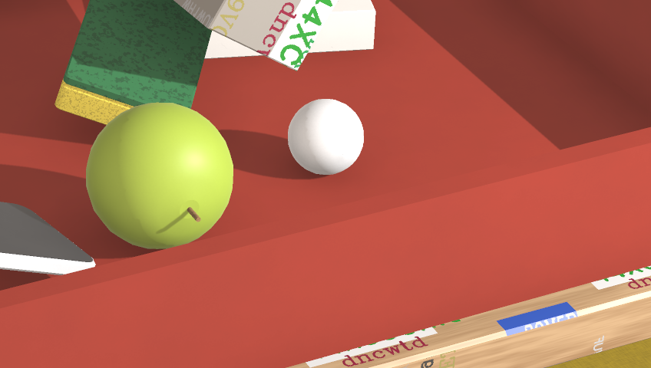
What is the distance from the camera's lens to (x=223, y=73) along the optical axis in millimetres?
1408

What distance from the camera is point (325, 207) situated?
50.99 inches

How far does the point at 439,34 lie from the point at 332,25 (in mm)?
71

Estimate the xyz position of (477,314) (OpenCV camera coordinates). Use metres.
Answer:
(0.074, 0.064, 1.225)

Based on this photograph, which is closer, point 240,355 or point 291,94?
point 240,355

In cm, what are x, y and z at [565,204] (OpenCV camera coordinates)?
(11.6, 1.0, 121.7)

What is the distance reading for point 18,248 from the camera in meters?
1.18

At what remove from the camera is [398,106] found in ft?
4.54

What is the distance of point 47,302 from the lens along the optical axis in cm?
109.2

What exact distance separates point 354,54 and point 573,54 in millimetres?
126

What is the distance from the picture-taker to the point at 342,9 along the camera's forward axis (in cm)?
142.4

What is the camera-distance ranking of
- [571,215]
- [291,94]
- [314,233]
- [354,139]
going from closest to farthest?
[314,233]
[571,215]
[354,139]
[291,94]

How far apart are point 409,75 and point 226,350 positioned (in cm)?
30.7

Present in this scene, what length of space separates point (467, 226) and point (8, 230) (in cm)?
21.8

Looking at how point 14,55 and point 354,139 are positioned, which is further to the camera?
point 14,55

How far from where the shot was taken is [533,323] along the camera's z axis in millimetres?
1221

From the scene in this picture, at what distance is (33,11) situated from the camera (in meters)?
1.46
